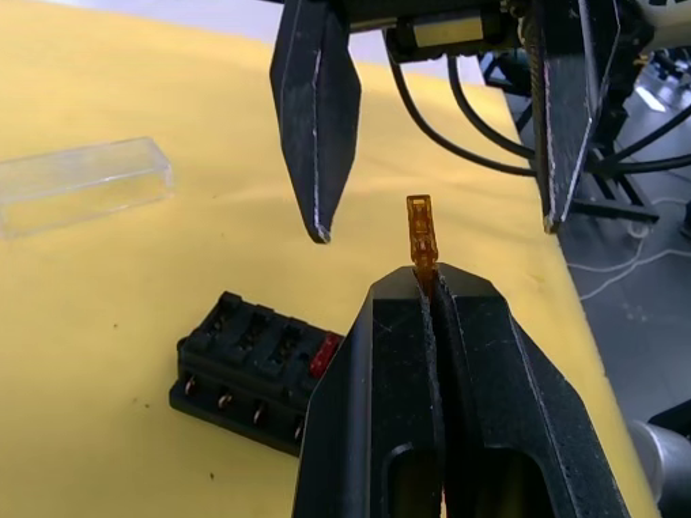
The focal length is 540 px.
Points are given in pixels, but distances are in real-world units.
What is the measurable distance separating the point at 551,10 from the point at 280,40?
0.062 meters

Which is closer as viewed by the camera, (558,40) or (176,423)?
(558,40)

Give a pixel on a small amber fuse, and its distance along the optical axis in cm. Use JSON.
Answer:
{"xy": [420, 234], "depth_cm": 9.6}

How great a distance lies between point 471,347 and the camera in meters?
0.068

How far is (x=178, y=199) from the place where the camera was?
328 mm

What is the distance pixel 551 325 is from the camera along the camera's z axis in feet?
0.939

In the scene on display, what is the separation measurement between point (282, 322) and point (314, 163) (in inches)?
4.72

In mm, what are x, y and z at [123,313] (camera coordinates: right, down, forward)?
(-105, 26, 260)

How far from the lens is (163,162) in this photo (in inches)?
13.79

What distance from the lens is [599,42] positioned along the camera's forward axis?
0.348ft

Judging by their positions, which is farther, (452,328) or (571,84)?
(571,84)

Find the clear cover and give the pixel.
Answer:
(74, 184)

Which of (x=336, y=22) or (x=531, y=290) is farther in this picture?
(x=531, y=290)

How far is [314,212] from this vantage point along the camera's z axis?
0.363 ft

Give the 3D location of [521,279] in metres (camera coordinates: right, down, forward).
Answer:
(0.102, 0.012, 0.311)

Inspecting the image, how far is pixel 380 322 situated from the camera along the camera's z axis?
7.2 cm

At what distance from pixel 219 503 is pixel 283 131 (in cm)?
14.3

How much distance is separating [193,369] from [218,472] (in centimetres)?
3.9

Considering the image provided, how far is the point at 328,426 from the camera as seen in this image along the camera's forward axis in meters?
0.063
